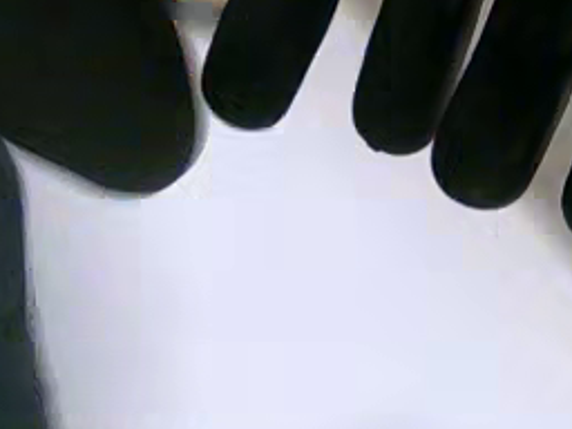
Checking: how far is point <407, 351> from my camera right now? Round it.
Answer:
50 centimeters
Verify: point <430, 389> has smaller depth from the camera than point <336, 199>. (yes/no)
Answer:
yes
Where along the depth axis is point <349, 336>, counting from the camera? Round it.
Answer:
49 centimeters
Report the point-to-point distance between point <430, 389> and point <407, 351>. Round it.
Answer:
3 centimeters
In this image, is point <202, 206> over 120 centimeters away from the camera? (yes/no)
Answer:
no
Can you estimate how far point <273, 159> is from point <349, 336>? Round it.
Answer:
15 centimeters
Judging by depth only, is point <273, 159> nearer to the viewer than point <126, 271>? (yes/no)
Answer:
no
